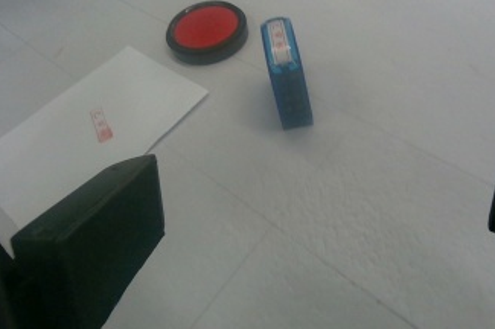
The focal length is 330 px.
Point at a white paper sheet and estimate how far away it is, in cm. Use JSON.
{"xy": [99, 127], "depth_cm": 24.5}
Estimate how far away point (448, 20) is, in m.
0.270
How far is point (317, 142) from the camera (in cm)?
21.9
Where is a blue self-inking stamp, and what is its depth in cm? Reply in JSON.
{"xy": [281, 52], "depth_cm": 18.8}
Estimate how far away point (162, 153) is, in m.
0.227
